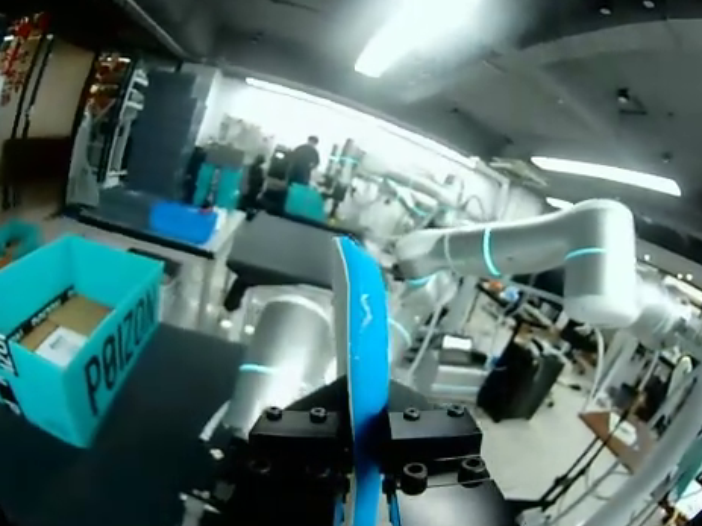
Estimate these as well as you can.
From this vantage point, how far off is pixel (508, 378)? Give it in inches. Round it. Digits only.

79

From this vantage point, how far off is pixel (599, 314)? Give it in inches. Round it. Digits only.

14

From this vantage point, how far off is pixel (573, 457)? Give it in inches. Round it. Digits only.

64

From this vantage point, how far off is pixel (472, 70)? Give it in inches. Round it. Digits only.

115

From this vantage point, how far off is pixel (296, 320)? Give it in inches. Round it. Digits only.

16

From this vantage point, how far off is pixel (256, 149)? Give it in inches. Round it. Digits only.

174

